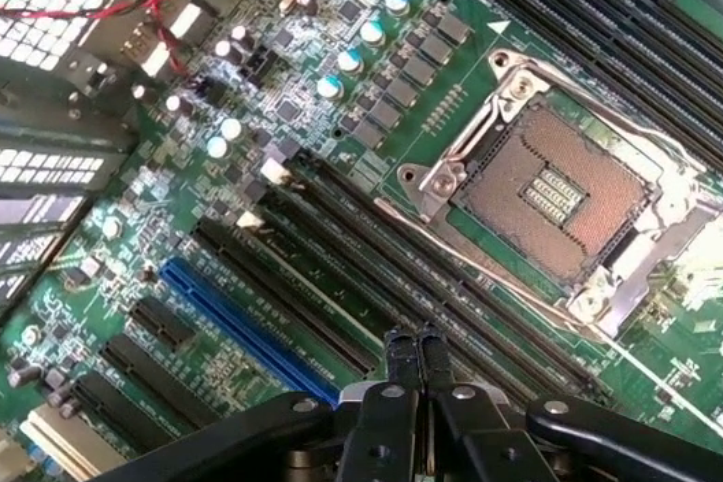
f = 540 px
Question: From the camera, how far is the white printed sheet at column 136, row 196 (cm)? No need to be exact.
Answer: I don't see the white printed sheet anywhere in the frame.

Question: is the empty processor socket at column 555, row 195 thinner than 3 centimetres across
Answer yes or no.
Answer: no

